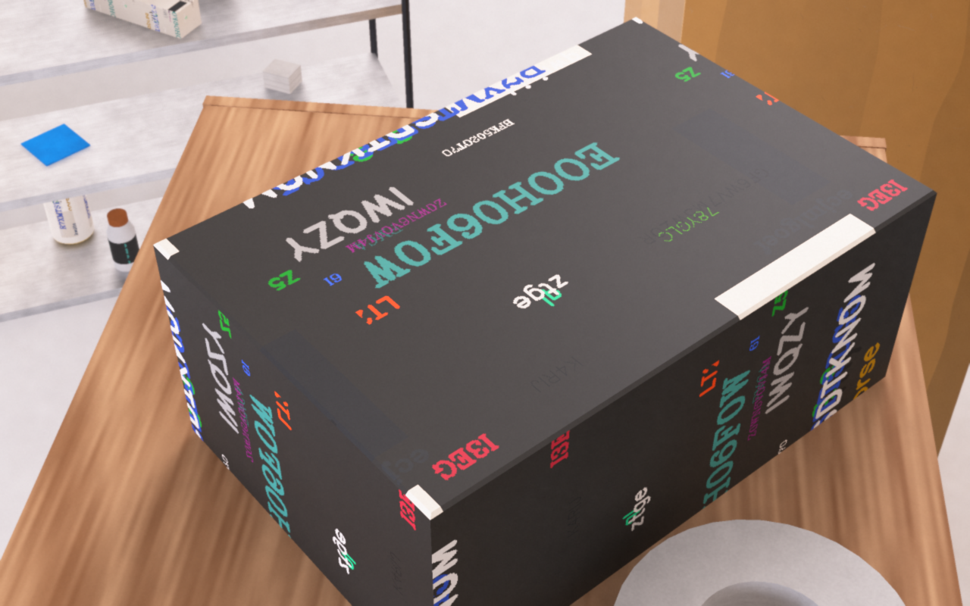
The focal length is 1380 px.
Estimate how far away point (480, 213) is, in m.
0.33
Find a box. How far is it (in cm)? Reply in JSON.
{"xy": [540, 322], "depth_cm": 30.0}
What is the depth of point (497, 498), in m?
0.27
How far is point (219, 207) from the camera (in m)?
0.43
